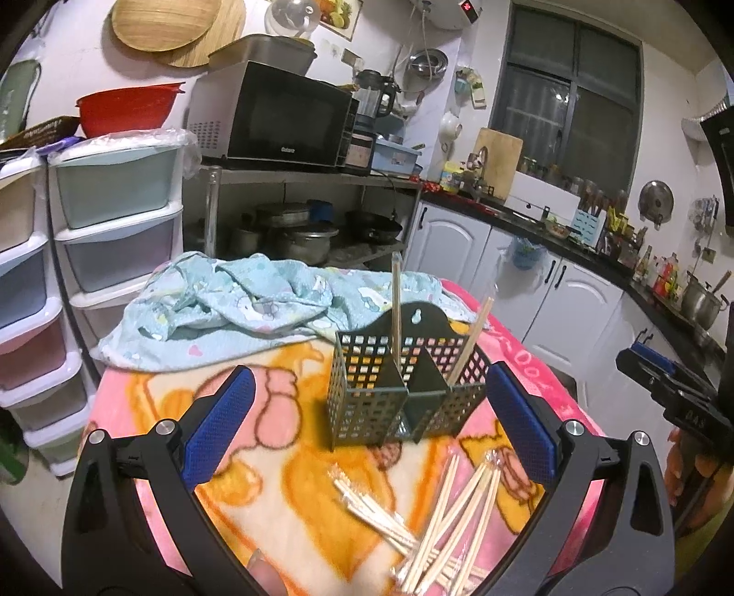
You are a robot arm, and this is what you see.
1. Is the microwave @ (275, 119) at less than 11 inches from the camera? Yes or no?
no
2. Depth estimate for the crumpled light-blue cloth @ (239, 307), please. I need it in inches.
Approximately 17.5 inches.
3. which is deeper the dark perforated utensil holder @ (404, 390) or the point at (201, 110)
The point at (201, 110) lies farther out.
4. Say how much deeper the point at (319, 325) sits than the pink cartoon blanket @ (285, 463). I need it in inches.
Around 8.4 inches, I think.
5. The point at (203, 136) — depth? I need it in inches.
Roughly 23.6 inches from the viewpoint.
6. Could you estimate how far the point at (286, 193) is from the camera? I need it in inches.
Its depth is about 47.7 inches.
